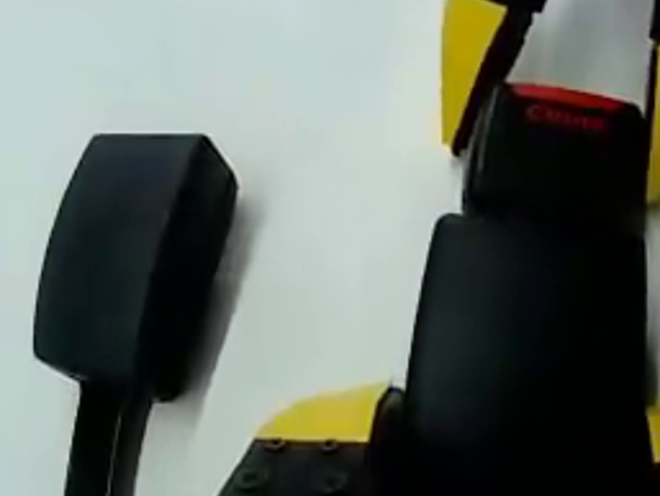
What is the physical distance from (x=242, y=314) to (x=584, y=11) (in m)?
0.18

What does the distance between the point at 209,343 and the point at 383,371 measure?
51 mm

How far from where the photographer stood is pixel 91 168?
153 mm

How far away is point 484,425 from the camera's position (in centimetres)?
9.7

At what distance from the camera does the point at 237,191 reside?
7.10 inches

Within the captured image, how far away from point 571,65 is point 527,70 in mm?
18

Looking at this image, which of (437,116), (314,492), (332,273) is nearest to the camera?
(314,492)

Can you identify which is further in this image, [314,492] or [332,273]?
[332,273]

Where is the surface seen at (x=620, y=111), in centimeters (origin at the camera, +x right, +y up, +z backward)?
(7.9, 3.6, -13.0)

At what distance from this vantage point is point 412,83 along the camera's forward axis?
19.1 centimetres

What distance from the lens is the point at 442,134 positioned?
0.17 m

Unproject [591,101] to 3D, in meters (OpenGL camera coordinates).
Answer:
(0.071, 0.040, -0.133)

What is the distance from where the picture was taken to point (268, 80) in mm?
207

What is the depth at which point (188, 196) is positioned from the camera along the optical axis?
148mm

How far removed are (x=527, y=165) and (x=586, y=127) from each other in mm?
20

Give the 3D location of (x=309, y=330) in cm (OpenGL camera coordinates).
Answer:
(-0.6, -2.3, -15.0)

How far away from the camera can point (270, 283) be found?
16.0 centimetres

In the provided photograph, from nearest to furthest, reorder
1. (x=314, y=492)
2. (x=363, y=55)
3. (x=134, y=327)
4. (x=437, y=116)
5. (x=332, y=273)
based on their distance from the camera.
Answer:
(x=314, y=492), (x=134, y=327), (x=332, y=273), (x=437, y=116), (x=363, y=55)

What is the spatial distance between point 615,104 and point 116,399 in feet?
0.54

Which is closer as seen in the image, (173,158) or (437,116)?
(173,158)

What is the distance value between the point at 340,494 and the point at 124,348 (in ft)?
0.24

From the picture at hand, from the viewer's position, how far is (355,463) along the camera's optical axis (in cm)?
9.0
